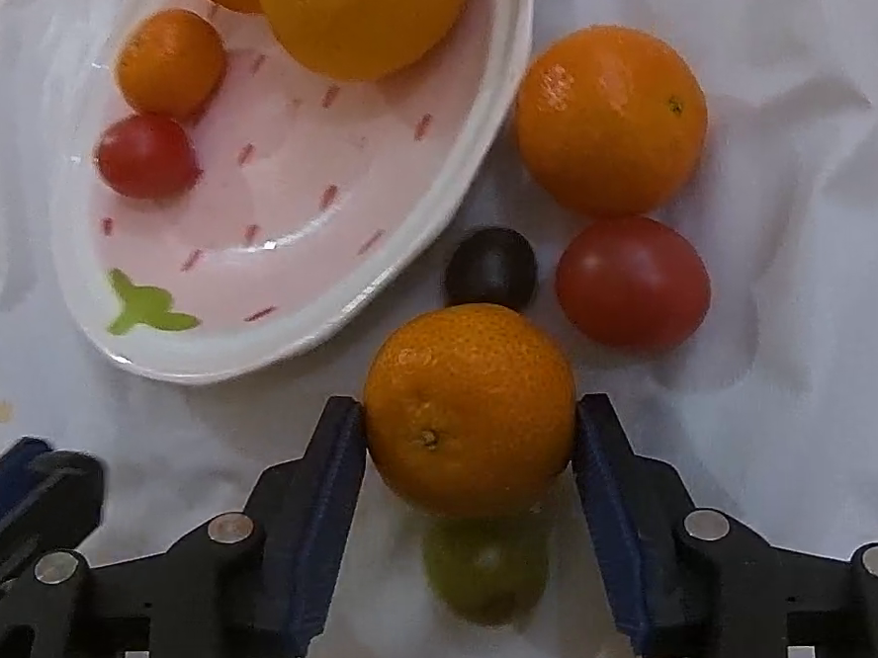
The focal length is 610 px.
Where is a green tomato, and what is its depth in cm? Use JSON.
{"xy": [485, 565], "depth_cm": 11.8}
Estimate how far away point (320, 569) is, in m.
0.08
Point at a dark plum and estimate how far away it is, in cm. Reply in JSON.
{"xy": [490, 266], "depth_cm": 14.0}
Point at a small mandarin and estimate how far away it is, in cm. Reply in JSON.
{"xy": [169, 63], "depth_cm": 18.9}
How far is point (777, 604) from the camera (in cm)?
6.0
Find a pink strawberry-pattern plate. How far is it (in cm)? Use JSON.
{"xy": [493, 17], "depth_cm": 14.9}
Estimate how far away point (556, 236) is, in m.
0.14
